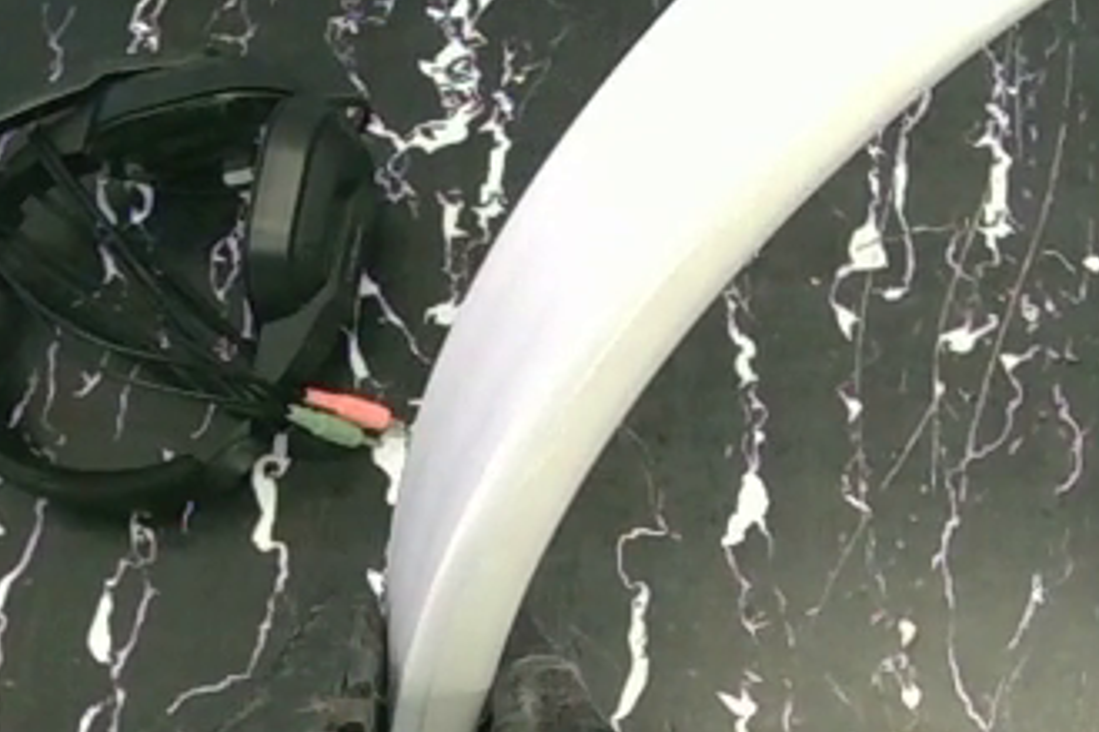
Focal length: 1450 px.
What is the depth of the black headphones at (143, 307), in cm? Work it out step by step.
True span ≈ 16.4 cm
Edge pixels: (125, 511), (165, 65)
Apparent span = sqrt((165 - 125)^2 + (511 - 65)^2) = 448 px
Distance from the camera = focal length * true span / apparent span = 1450 * 16.4 / 448 = 53.1 cm
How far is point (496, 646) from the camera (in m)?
0.11
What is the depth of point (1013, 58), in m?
0.55
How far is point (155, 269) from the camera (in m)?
0.58
